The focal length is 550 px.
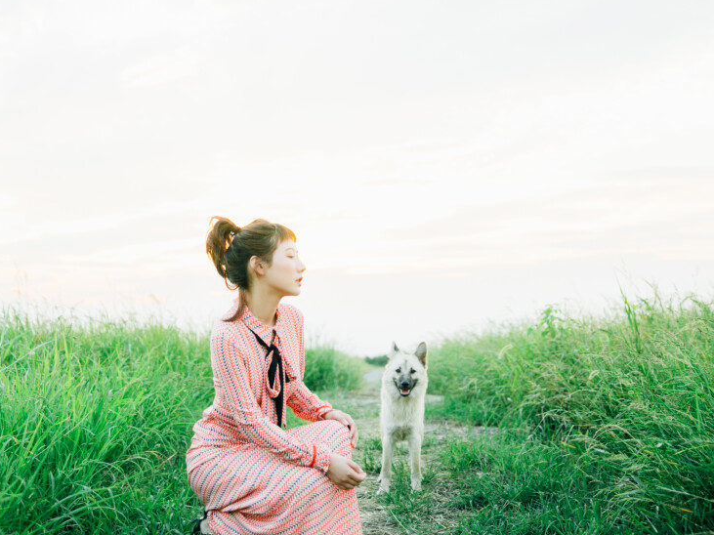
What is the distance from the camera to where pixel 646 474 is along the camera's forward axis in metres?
3.16

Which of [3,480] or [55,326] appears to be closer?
[3,480]

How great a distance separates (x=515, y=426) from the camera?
5510 millimetres

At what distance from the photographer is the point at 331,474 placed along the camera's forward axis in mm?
2678

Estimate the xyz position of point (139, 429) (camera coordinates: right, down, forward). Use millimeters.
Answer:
(-1549, 1150, 3759)

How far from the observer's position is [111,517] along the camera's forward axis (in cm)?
294

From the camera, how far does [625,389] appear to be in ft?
14.4

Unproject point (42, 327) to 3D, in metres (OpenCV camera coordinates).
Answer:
(-3.35, 0.64, 5.54)

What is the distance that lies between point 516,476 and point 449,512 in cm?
57

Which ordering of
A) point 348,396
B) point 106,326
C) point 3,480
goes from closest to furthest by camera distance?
point 3,480 < point 106,326 < point 348,396

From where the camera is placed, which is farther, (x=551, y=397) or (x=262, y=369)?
(x=551, y=397)

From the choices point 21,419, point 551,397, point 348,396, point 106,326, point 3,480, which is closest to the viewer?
point 3,480

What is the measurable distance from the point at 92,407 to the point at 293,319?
5.11 ft

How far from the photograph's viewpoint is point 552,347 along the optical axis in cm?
607

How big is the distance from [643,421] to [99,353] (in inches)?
188

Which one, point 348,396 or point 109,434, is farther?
point 348,396

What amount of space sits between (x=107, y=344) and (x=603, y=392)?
4.89 meters

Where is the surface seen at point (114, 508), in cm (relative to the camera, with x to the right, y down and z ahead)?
(-132, 132, 288)

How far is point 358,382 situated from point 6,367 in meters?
7.38

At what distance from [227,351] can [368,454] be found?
9.08 ft

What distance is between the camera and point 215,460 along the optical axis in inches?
109

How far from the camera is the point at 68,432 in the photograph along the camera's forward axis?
10.2 ft

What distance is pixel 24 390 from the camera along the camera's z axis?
133 inches
